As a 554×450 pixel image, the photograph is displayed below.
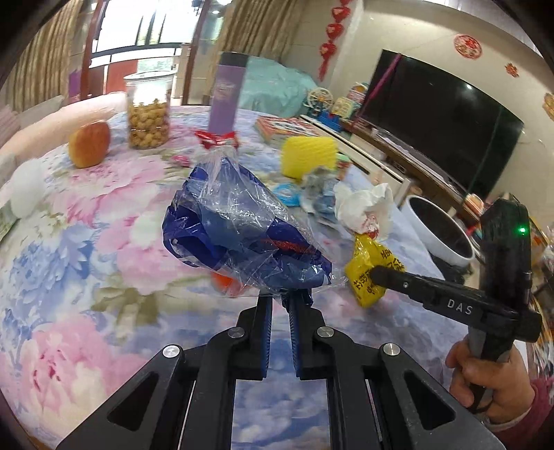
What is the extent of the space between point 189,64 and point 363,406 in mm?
2682

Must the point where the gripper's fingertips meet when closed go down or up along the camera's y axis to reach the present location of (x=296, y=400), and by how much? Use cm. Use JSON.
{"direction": "down", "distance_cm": 8.7}

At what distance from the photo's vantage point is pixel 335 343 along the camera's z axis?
0.229ft

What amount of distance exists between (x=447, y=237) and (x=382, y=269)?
368 mm

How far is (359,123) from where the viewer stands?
1.424 meters

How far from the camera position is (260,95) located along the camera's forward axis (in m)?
1.487

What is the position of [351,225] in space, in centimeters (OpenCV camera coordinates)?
(7.5, -0.9, 20.7)

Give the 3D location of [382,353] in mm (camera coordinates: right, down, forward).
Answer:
(37, 42, 62)

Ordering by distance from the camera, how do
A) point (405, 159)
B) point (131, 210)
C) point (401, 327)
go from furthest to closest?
1. point (405, 159)
2. point (131, 210)
3. point (401, 327)

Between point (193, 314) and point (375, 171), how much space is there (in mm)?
1387

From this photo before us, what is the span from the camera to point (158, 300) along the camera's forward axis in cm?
18.4

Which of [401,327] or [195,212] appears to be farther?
[401,327]

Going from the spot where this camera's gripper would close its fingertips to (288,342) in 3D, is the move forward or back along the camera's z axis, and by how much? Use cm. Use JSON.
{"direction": "forward", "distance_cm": 4.9}

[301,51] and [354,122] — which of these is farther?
[301,51]

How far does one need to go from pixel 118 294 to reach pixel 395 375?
0.773 ft

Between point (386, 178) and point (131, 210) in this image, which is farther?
point (386, 178)

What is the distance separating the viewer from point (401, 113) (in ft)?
3.750

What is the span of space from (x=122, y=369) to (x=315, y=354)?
0.157 m

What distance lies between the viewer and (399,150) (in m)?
1.181

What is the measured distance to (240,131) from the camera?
521 millimetres

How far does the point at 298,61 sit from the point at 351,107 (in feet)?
3.567

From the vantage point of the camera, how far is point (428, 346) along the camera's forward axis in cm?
17.3

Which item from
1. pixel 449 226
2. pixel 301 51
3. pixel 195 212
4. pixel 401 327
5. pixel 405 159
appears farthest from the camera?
pixel 301 51

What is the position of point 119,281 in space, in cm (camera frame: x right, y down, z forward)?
(-16.8, 5.0, 18.2)

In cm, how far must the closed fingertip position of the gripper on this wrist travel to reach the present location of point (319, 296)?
9.6

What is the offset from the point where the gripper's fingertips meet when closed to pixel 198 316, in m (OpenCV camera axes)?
(-0.074, 0.043, 0.056)

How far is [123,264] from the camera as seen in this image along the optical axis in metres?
0.197
